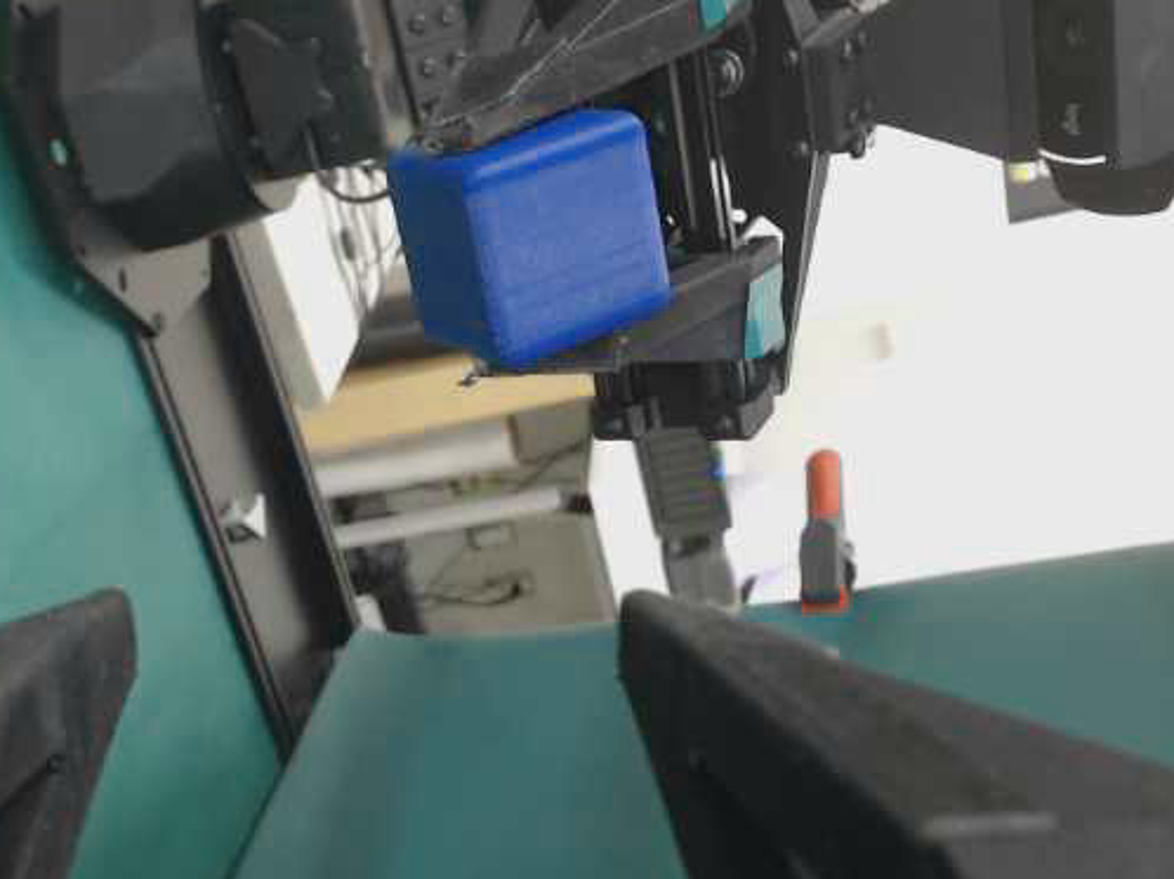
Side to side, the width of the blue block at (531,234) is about 49mm.
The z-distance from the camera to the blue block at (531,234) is 279mm.
